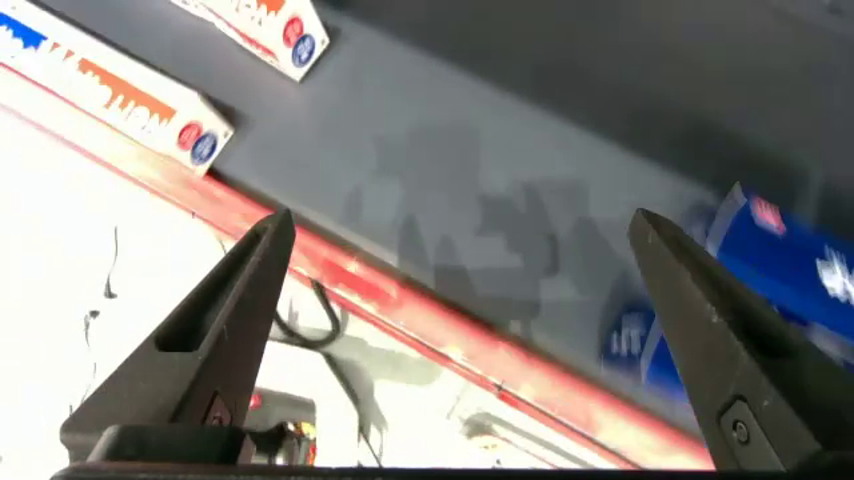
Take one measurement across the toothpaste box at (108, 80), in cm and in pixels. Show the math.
Actual size: about 3.9 cm
Edges: (91, 113), (123, 53)
Apparent size = sqrt((123 - 91)^2 + (113 - 53)^2) = 68 px
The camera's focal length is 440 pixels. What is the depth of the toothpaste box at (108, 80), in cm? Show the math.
Distance from the camera = focal length * actual size / apparent size = 440 * 3.9 / 68 = 25.2 cm
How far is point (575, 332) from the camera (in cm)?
25.5
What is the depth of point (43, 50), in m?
0.26
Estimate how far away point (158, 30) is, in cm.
31.2
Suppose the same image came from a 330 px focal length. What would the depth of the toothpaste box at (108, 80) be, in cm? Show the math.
Distance from the camera = focal length * actual size / apparent size = 330 * 3.9 / 68 = 18.9 cm
